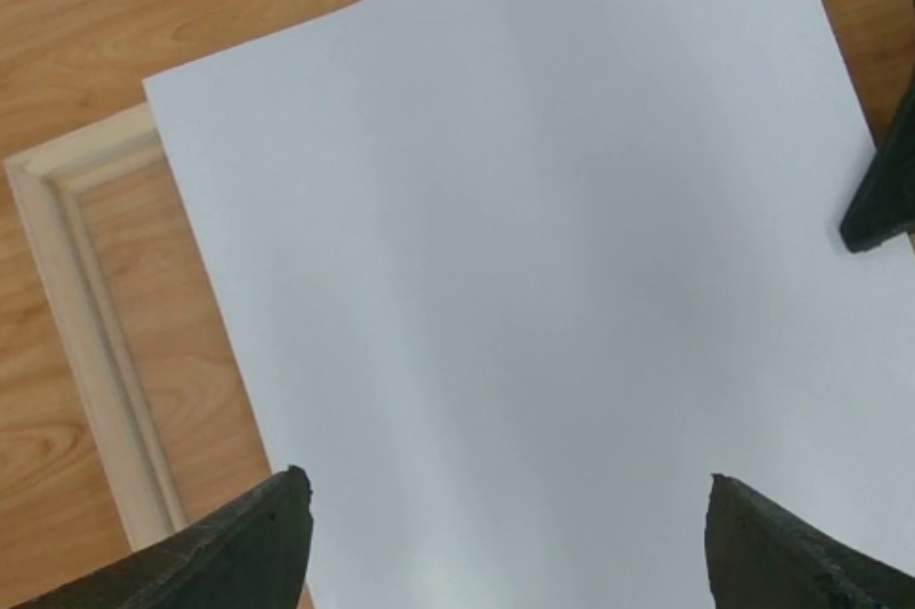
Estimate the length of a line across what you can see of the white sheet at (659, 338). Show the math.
Actual size ≈ 29.1 cm
Endpoints: (286, 463), (910, 255)
Size in the image = √((910 − 286)² + (463 − 255)²) = 658 px
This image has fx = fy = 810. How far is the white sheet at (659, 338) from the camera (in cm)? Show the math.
Distance = focal length × actual size / size in the image = 810 × 29.1 / 658 = 35.8 cm
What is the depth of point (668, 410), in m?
0.365
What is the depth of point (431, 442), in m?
0.380
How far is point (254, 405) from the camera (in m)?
0.385
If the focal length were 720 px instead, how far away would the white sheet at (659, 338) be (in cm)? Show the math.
Distance = focal length × actual size / size in the image = 720 × 29.1 / 658 = 31.8 cm
